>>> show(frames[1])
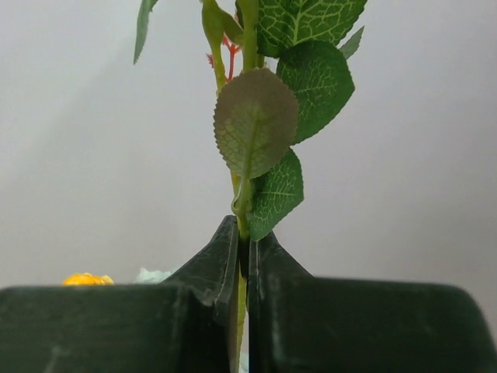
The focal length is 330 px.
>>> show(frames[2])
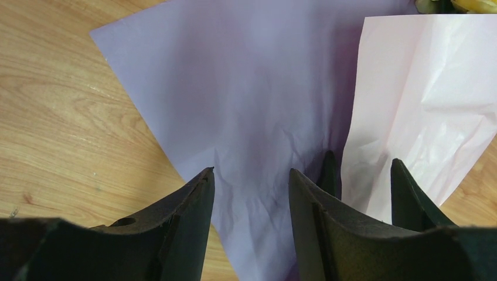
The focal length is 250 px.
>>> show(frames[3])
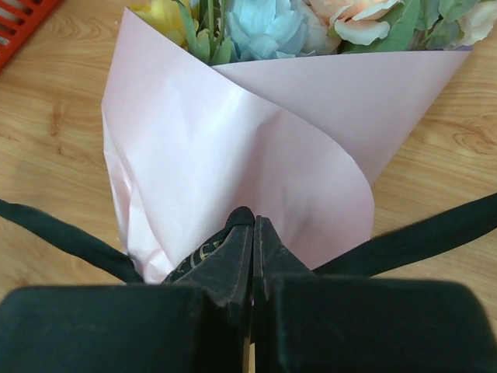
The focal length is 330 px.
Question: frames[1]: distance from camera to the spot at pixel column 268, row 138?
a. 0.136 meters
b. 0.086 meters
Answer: b

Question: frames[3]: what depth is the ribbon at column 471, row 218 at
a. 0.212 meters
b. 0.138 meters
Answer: a

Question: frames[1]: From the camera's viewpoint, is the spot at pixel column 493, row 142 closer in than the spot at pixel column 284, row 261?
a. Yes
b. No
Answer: b

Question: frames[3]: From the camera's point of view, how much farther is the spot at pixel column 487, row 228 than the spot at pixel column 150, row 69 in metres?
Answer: 0.035 meters.

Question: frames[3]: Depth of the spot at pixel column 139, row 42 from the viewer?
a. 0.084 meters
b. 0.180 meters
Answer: b

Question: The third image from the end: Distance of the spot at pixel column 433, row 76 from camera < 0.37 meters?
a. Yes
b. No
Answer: b

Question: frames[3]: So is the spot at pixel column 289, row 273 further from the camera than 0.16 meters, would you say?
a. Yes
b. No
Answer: b

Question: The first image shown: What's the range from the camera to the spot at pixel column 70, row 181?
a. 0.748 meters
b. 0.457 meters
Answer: b

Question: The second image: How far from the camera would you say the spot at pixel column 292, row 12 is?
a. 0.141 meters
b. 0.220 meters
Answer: b

